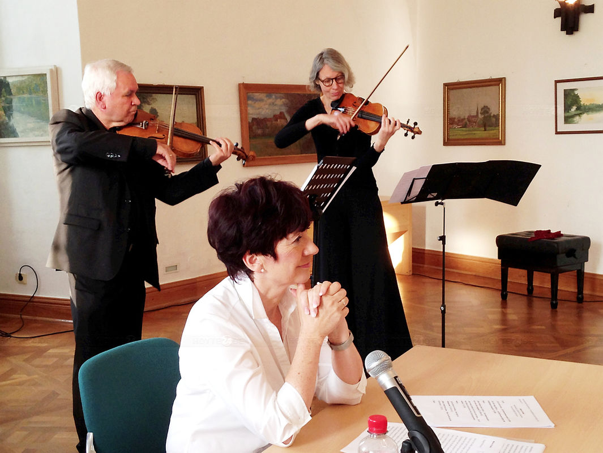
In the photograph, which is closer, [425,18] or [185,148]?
[185,148]

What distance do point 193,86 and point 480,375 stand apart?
3.76m

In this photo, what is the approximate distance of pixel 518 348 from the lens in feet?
12.8

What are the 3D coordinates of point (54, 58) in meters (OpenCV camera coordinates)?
(-1.68, -1.15, 4.34)

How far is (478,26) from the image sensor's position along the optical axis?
18.3 feet

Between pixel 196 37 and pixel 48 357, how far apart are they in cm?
254

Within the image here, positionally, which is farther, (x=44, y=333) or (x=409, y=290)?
(x=409, y=290)

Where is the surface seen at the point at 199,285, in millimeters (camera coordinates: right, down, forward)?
(-811, 466, 5070)

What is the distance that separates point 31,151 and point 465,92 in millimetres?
3652

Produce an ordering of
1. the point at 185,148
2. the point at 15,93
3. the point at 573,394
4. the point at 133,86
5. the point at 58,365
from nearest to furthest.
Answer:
the point at 573,394
the point at 133,86
the point at 185,148
the point at 58,365
the point at 15,93

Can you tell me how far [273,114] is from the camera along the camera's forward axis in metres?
5.38

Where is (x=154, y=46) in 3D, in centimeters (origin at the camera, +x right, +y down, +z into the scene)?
(-106, -130, 459)

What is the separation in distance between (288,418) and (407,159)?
5.19 metres

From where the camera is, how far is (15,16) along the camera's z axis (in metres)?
4.39

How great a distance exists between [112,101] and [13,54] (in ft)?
8.14

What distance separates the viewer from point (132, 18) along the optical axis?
176 inches

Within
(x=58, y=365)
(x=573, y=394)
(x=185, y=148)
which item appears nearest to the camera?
(x=573, y=394)

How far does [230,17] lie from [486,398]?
4241 millimetres

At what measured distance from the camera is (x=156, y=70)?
4621 millimetres

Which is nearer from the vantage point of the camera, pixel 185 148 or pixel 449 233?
pixel 185 148

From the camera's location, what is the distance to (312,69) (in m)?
3.14

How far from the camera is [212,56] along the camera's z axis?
16.2ft

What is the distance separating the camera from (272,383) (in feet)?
4.78
